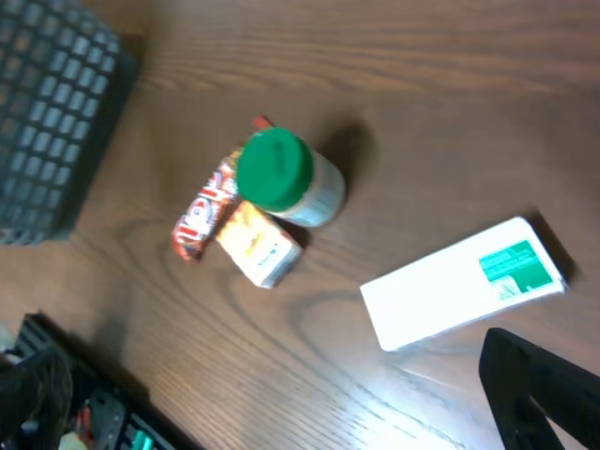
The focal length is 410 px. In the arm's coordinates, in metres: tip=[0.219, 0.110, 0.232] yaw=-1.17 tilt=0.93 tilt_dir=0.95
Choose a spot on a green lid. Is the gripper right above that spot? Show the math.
Green lid: pixel (275, 161)
Going straight down, the gripper lands at: (463, 365)
Gap right in the image ≈ -0.100 m
Gap up in the image ≈ 0.151 m
Image right, in the arm's axes = (cos(yaw), sin(yaw)) = (cos(-1.17), sin(-1.17)) = (0.390, -0.921)
Image up, in the arm's axes = (-sin(yaw), cos(yaw)) = (0.921, 0.390)
Move = gap right * image right + gap up * image up = -0.100 * (0.390, -0.921) + 0.151 * (0.921, 0.390) = (0.100, 0.151) m
New position = tip + move = (0.219, 0.110) + (0.100, 0.151) = (0.319, 0.261) m
Distance to move = sqrt(0.100^2 + 0.151^2) = 0.181 m
Lined up (within 0.02 m)? 0.181 >= 0.02, so no
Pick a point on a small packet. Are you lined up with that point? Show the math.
Small packet: pixel (261, 248)
Going straight down, the gripper lands at: (463, 365)
Gap right in the image ≈ -0.154 m
Gap up in the image ≈ 0.102 m
Image right, in the arm's axes = (cos(yaw), sin(yaw)) = (cos(-1.17), sin(-1.17)) = (0.390, -0.921)
Image up, in the arm's axes = (-sin(yaw), cos(yaw)) = (0.921, 0.390)
Move = gap right * image right + gap up * image up = -0.154 * (0.390, -0.921) + 0.102 * (0.921, 0.390) = (0.034, 0.182) m
New position = tip + move = (0.219, 0.110) + (0.034, 0.182) = (0.253, 0.292) m
Distance to move = sqrt(0.034^2 + 0.182^2) = 0.185 m
Lined up (within 0.02 m)? 0.185 >= 0.02, so no
